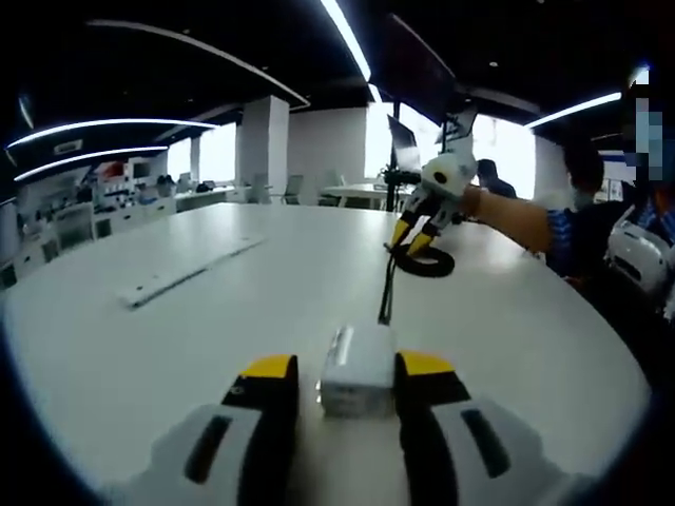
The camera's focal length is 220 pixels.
Q1. Give the depth of the white charger adapter at (x=359, y=370) relative to the camera. Answer in a sentence.
A1. The white charger adapter at (x=359, y=370) lies at roughly 91 mm from the camera.

Q2. The point at (x=305, y=440) — depth? Answer in a sentence.
A2. Measured from the camera, the point at (x=305, y=440) is 80 mm away.

Q3. Where along the depth axis is the white worktop at (x=190, y=348), counting from the camera? Answer in a sentence.
A3. From the lens, the white worktop at (x=190, y=348) is about 129 mm away.

Q4. How far from the camera would you say the point at (x=350, y=203) is? Answer in a sentence.
A4. The estimated depth of the point at (x=350, y=203) from the camera is 2414 mm.

Q5. Camera-to-point at (x=397, y=153) range? Answer in a sentence.
A5. Relative to the camera, the point at (x=397, y=153) sits at a depth of 791 mm.

Q6. please estimate depth for the point at (x=166, y=152)
Answer in a sentence.
A6. The estimated depth of the point at (x=166, y=152) from the camera is 5206 mm.

Q7. Which one is deeper in the image, the point at (x=178, y=367) or the point at (x=412, y=206)? Answer in a sentence.
A7. Of the point at (x=412, y=206) and the point at (x=178, y=367), the more remote from the camera is the point at (x=412, y=206).

Q8. Tell me the distance between the white charger adapter at (x=359, y=370) and the white worktop at (x=190, y=348). Answer in a sentence.
A8. As the crow flies, the white charger adapter at (x=359, y=370) to the white worktop at (x=190, y=348) is 130 mm.

